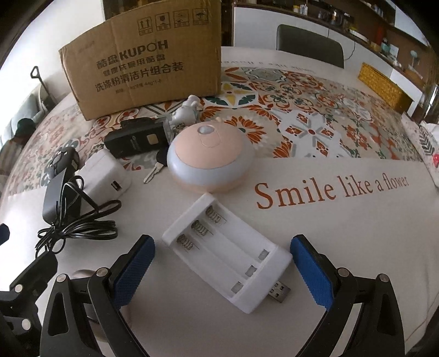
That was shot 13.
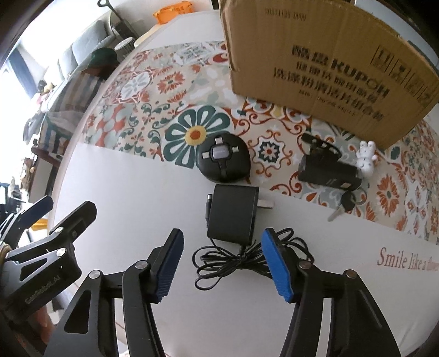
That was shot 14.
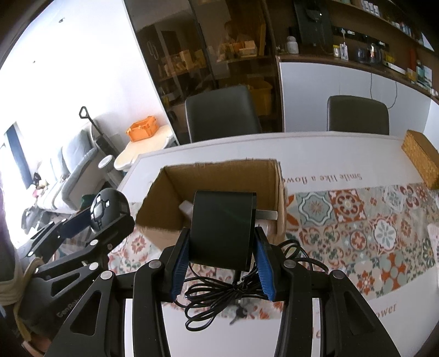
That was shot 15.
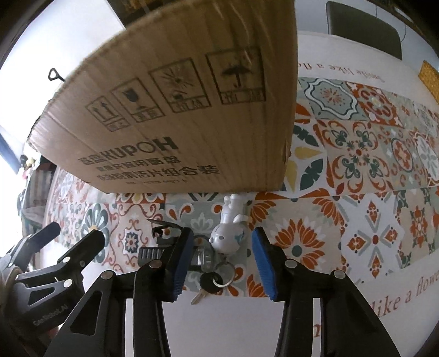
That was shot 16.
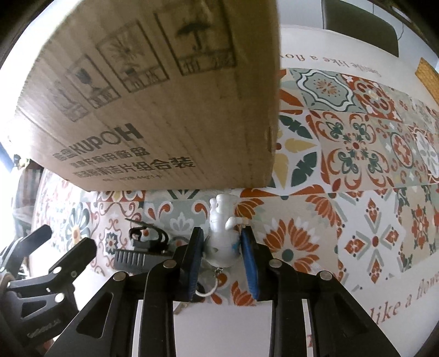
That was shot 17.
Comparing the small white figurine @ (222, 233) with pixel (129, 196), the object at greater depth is pixel (129, 196).
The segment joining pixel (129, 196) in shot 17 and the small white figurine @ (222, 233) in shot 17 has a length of 12.4 centimeters.
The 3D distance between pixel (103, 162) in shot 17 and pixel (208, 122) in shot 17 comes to 8.6 centimeters.
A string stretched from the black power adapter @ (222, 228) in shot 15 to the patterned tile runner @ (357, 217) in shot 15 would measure 38.7 centimeters.
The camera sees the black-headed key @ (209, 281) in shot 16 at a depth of 13.9 centimeters.
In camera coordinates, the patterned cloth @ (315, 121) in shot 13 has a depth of 19.6 centimeters.
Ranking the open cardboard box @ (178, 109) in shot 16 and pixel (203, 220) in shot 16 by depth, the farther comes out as pixel (203, 220) in shot 16.
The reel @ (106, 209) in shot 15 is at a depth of 13.5 centimeters.
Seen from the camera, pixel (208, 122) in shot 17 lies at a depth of 6.5 centimeters.
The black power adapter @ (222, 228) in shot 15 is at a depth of 10.4 centimeters.
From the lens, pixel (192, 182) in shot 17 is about 13.0 centimeters away.
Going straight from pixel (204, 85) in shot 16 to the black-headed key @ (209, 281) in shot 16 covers 14.9 centimeters.
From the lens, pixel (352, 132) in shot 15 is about 52.4 centimeters away.
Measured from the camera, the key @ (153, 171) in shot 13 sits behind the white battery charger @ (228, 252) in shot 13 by 3.7 centimeters.
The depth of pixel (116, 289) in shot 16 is 6.1 centimeters.
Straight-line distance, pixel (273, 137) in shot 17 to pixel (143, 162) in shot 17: 7.9 centimeters.
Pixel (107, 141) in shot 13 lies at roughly 13.7 centimeters from the camera.
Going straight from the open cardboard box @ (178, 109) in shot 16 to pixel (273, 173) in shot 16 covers 7.9 centimeters.
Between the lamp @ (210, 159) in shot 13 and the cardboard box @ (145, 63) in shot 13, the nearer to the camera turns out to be the lamp.
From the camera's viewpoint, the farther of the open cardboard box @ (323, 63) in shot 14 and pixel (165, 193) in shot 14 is pixel (165, 193) in shot 14.
